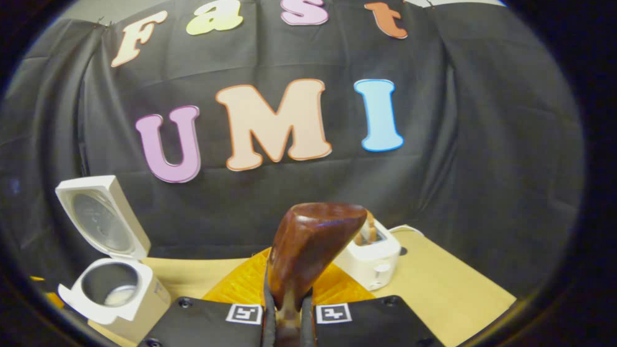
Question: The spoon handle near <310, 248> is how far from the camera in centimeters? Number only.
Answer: 6.7

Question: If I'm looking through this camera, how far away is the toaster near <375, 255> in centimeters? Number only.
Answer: 37.8

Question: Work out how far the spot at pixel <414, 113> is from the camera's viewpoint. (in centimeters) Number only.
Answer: 69.1

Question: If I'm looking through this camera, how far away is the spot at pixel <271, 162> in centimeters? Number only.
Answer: 64.7

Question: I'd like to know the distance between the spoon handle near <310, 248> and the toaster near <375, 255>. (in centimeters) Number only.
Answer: 38.4

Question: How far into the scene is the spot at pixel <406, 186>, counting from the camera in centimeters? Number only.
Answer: 72.6

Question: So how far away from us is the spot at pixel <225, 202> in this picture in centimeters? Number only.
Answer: 63.8

